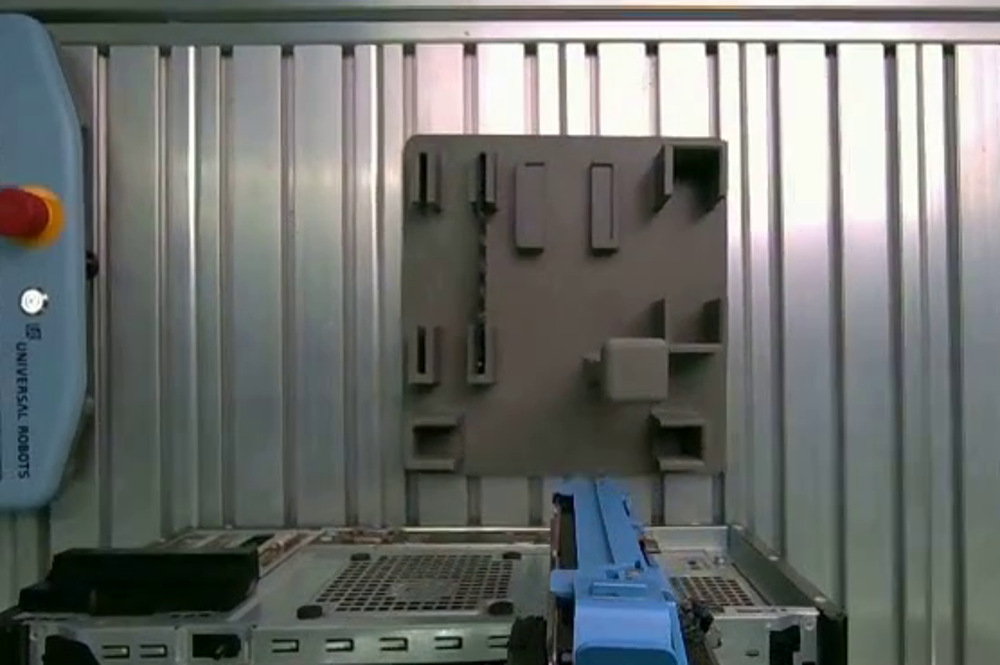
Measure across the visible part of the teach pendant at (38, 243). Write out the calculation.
Physical size: about 28.7 cm
Edge pixels: (38, 22), (38, 507)
Size in pixels = 507 - 22 = 485 px
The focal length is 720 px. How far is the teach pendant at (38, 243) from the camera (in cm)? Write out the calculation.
Distance = focal length * physical size / size in pixels = 720 * 28.7 / 485 = 42.6 cm
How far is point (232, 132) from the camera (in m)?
0.461
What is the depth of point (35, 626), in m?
0.290
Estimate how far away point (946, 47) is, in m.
0.474
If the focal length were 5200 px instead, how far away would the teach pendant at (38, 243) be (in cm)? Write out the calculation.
Distance = focal length * physical size / size in pixels = 5200 * 28.7 / 485 = 307.7 cm
